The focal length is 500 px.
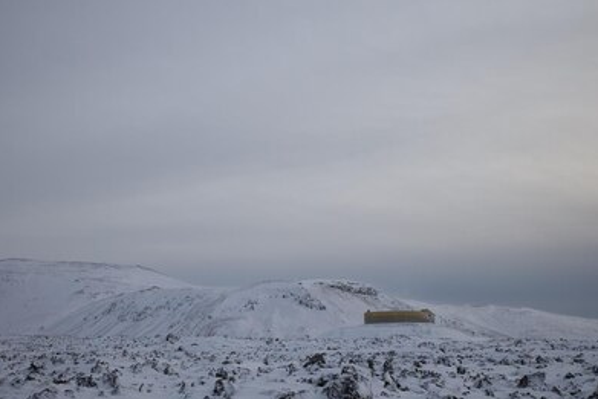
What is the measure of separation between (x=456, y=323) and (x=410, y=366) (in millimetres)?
44228

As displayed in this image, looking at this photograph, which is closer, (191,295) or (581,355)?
(581,355)

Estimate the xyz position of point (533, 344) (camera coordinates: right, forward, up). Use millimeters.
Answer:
(13484, 28549, -8426)

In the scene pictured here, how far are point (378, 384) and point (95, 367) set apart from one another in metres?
7.98

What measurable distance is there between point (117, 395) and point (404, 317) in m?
39.4

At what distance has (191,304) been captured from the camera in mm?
59322

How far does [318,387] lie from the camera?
1016 centimetres

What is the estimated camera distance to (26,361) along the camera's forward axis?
18275 mm

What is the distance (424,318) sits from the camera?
4704cm

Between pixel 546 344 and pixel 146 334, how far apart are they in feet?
132

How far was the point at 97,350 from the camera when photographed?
77.2 feet

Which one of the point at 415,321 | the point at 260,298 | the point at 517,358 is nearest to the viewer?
the point at 517,358

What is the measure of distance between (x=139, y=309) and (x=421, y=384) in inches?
2195

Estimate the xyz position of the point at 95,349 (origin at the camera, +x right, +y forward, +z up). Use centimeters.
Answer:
(-1022, 2512, -759)

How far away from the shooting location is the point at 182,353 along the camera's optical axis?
21561 millimetres

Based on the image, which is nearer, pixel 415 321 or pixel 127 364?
pixel 127 364

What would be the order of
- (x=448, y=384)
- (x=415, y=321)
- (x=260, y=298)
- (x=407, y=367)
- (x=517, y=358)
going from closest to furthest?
(x=448, y=384) < (x=407, y=367) < (x=517, y=358) < (x=415, y=321) < (x=260, y=298)

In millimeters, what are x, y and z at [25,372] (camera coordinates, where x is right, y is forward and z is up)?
(-7287, 13333, -4631)

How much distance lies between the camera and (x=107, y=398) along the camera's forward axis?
32.4ft

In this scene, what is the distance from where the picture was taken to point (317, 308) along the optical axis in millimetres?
55286

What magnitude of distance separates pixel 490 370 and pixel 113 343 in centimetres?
2345

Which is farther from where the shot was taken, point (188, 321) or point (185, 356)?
point (188, 321)

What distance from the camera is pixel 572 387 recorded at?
40.4ft
